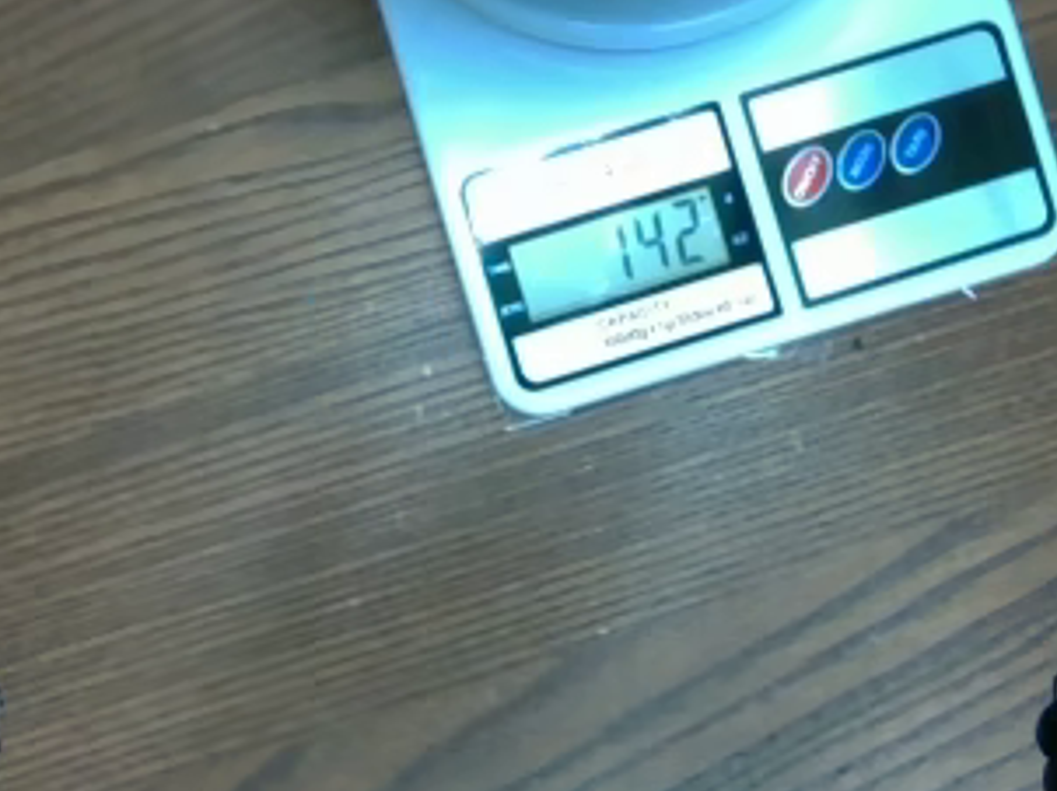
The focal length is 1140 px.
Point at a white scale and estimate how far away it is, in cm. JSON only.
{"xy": [736, 145], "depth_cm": 28.4}
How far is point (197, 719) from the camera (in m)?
0.286
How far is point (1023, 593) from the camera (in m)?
0.287
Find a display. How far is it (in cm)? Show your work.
Position in the image: (645, 246)
Opposite edges: (522, 284), (719, 224)
Size in the image = sqrt((719 - 522)^2 + (284 - 224)^2) = 206 px
True size: about 5.1 cm
Distance = focal length * true size / size in the image = 1140 * 5.1 / 206 = 28.2 cm
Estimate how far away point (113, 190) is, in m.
0.304
